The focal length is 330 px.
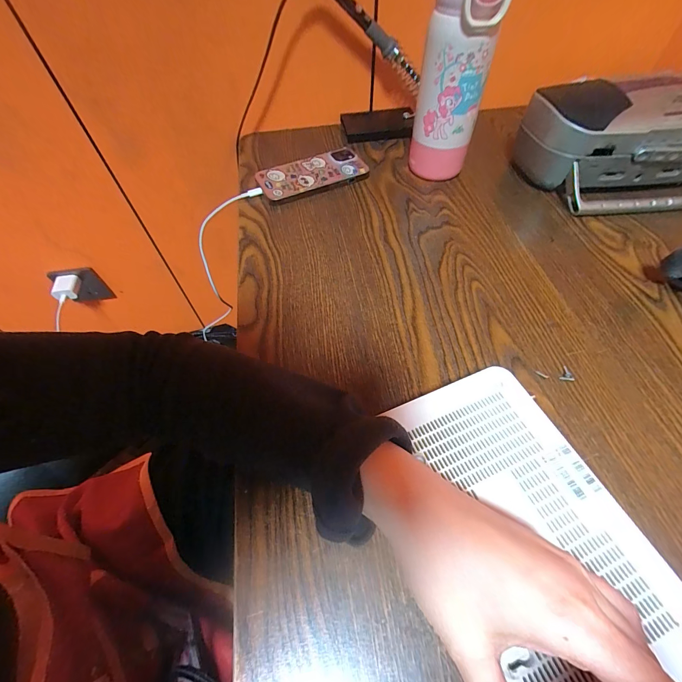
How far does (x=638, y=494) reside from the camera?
0.753 ft

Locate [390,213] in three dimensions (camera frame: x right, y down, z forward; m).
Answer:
(0.059, -0.155, 0.401)

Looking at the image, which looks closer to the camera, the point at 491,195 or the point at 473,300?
the point at 473,300

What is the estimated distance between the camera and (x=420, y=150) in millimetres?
403

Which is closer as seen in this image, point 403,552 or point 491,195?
point 403,552

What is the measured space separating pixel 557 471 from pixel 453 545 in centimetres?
10.8

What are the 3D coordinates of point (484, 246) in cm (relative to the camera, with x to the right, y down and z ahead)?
(15.8, -10.3, 36.4)

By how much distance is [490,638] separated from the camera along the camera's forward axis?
14.0cm

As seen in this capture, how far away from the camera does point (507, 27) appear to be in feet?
1.260

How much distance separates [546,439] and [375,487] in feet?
0.431

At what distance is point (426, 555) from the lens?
0.149 metres

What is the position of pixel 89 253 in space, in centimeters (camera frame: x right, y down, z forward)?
(-53.2, -18.4, 70.0)

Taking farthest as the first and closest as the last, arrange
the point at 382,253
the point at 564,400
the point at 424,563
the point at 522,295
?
the point at 382,253
the point at 522,295
the point at 564,400
the point at 424,563

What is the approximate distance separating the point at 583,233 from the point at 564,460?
0.286m

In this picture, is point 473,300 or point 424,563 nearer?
point 424,563

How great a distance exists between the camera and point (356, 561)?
0.699ft

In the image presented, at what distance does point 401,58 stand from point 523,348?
387mm

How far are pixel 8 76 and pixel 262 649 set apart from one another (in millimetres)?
781

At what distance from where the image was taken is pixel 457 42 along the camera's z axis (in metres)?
0.299

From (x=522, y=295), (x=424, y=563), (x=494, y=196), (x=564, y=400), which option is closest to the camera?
(x=424, y=563)

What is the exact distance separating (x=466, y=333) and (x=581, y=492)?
14.7cm

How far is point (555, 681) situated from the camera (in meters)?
0.159

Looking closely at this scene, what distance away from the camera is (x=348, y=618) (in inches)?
7.77
